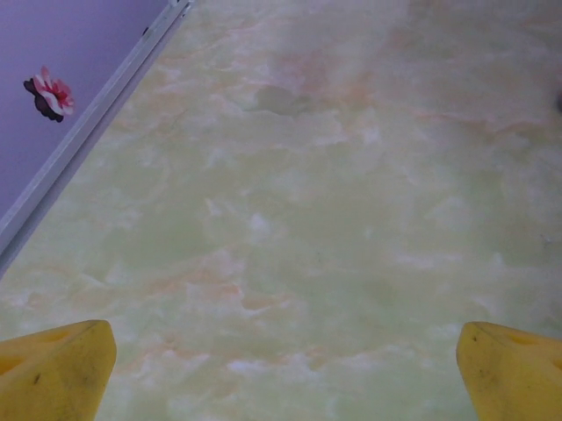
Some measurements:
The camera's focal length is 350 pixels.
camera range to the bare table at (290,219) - 18 centimeters
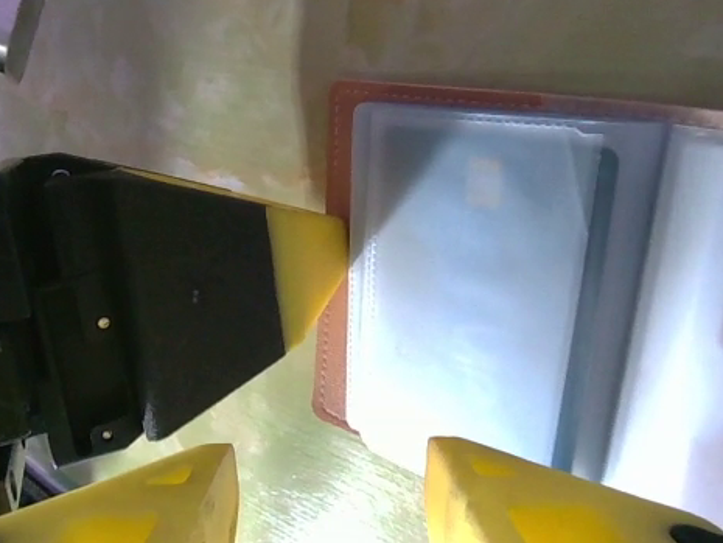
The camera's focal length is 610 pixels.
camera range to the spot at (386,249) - 16 centimeters
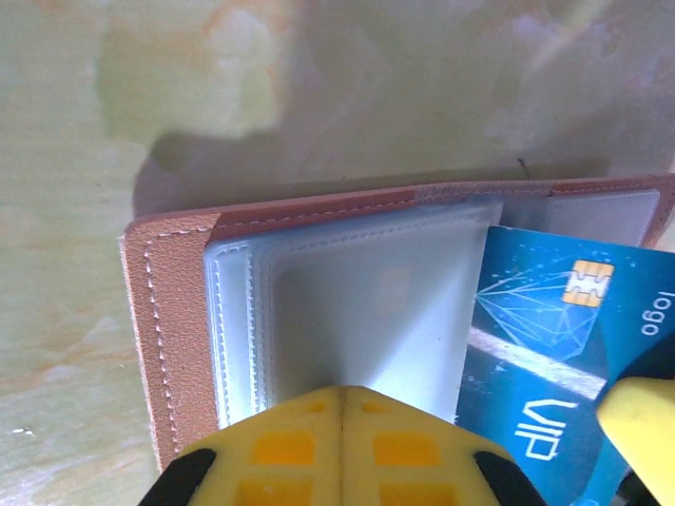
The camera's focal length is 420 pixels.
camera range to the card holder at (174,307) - 7 centimeters
